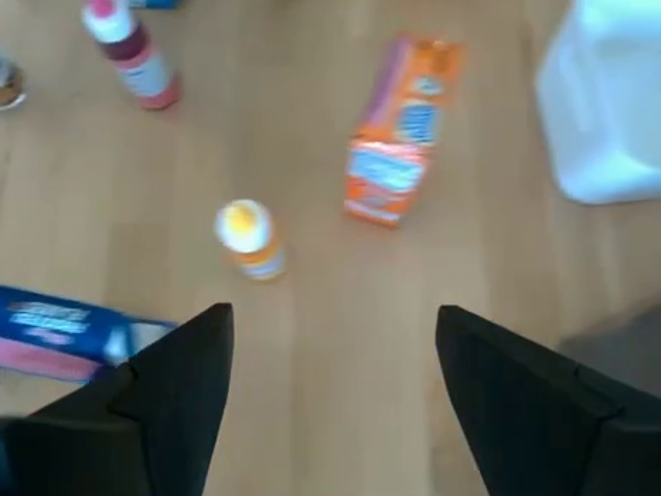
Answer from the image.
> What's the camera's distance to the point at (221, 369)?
9 cm
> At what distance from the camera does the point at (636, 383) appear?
32 cm
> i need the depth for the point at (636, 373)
32 cm
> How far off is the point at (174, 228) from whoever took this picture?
34 cm
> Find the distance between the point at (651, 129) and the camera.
36 cm
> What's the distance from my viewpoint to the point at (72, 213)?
35 cm
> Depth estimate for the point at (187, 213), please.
35 cm
